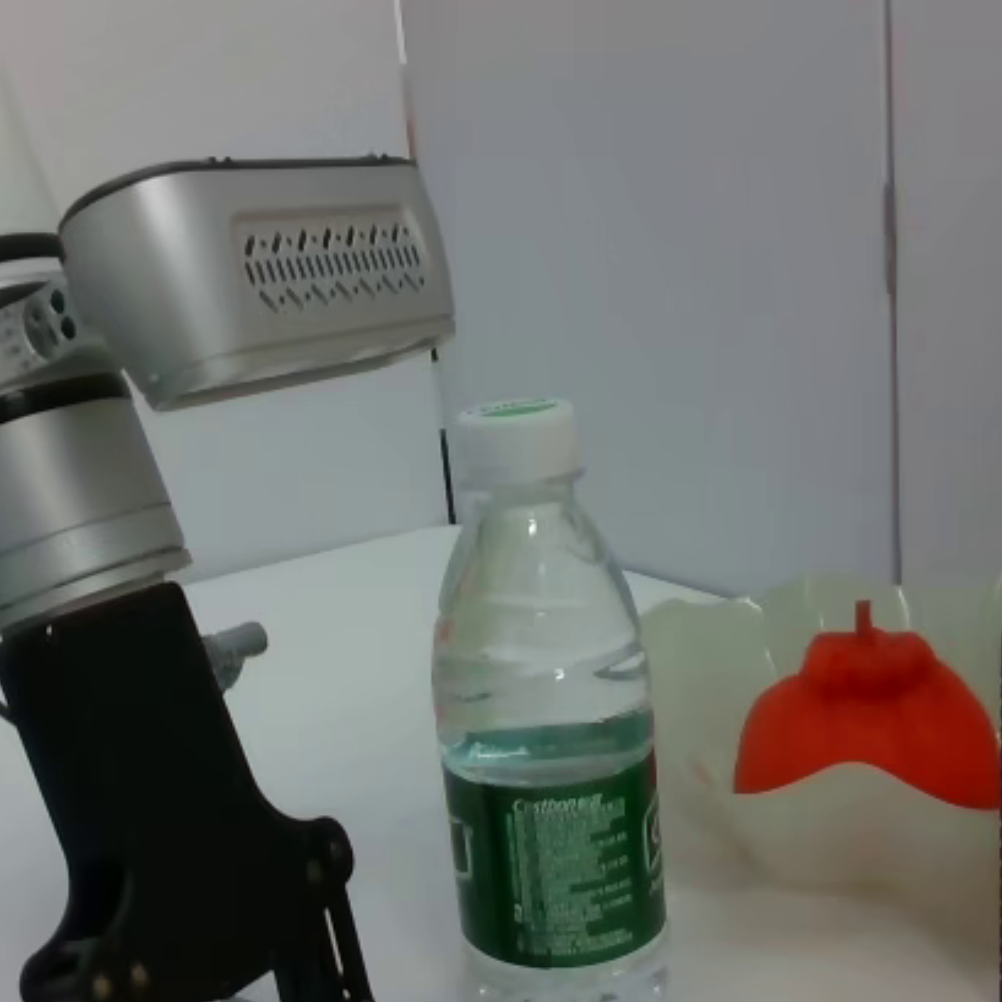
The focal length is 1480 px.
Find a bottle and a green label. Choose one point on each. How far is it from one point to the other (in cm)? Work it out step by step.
Bottle: at (537, 650), depth ≈ 39.3 cm
Green label: at (554, 863), depth ≈ 40.3 cm
Difference across the image ≈ 5.9 cm
Depth difference = 40.3 − 39.3 = 1.0 cm
Total distance = √(difference across the image² + depth difference²) = √(5.9² + 1.0²) = 6.0 cm
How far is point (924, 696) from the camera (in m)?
0.501
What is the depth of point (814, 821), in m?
0.458
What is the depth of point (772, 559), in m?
0.782
